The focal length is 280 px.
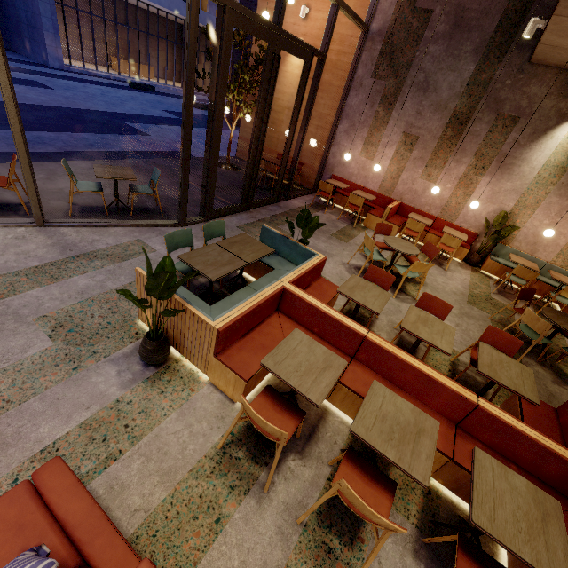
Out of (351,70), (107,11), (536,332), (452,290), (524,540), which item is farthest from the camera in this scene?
(107,11)

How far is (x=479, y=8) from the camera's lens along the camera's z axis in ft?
21.6

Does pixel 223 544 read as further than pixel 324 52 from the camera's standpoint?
No

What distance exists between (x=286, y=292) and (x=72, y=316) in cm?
257

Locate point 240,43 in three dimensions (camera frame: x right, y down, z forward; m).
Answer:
(-1.23, -6.89, 8.12)

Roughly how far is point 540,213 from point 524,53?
3.70m

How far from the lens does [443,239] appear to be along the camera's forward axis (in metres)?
7.24

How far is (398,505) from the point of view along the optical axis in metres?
2.61

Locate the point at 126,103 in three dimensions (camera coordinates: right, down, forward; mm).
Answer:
(-9551, -10950, 17219)

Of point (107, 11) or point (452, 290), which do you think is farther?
point (107, 11)

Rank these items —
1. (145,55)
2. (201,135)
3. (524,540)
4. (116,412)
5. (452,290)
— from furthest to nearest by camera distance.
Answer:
1. (145,55)
2. (201,135)
3. (452,290)
4. (116,412)
5. (524,540)

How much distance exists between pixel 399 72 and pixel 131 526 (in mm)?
10429

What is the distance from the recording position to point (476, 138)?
745 centimetres

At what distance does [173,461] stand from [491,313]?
21.6ft

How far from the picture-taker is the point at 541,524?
2.02 meters

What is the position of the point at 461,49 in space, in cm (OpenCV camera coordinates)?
(437, -577, 698)

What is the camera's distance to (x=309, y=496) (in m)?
2.49

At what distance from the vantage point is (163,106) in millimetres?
19578

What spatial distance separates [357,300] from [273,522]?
2.50 metres

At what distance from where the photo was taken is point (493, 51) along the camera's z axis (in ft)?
22.0

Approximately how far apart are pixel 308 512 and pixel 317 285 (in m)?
2.87

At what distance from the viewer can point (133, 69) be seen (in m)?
29.5

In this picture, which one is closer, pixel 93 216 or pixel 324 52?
pixel 93 216
